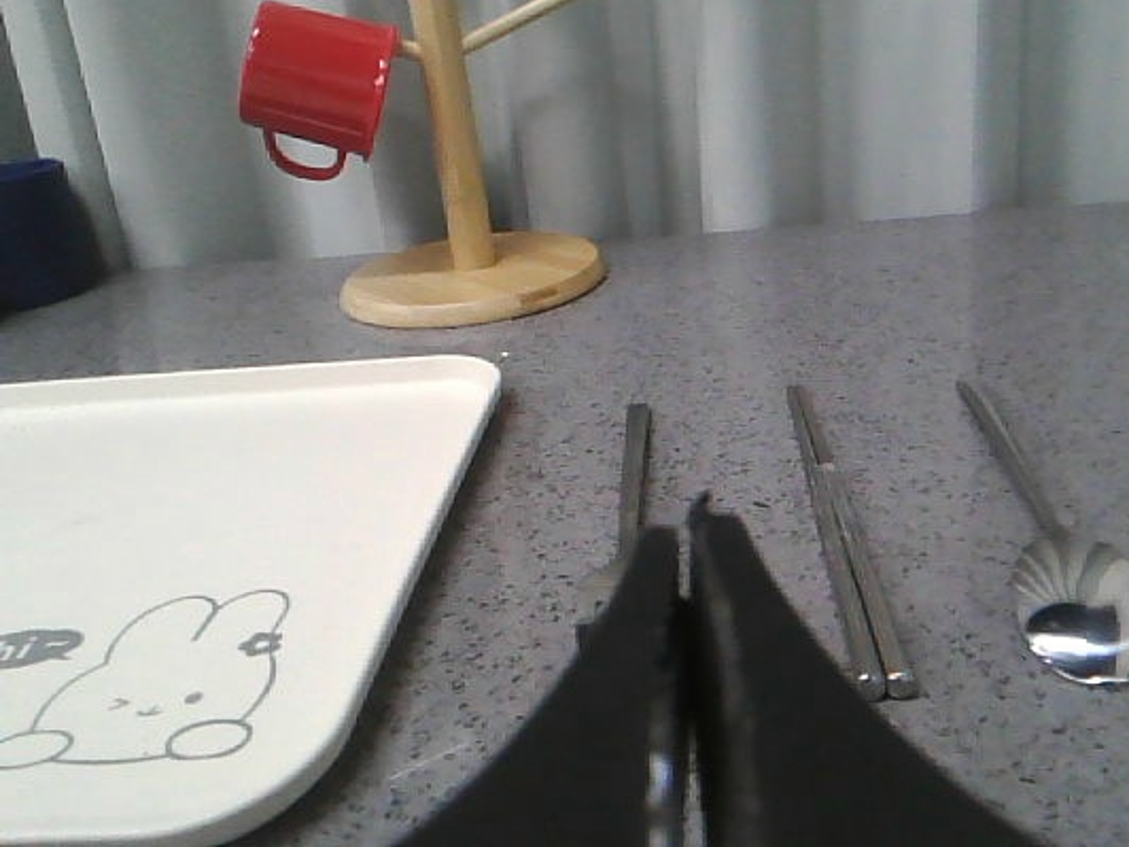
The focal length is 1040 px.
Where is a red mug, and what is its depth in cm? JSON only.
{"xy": [319, 66], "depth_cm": 53.0}
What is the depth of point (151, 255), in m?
0.705
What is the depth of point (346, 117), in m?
0.534
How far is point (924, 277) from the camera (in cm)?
55.8
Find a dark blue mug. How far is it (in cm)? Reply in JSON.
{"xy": [49, 247], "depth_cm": 63.9}
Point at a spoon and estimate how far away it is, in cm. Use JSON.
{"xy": [1091, 612], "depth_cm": 27.6}
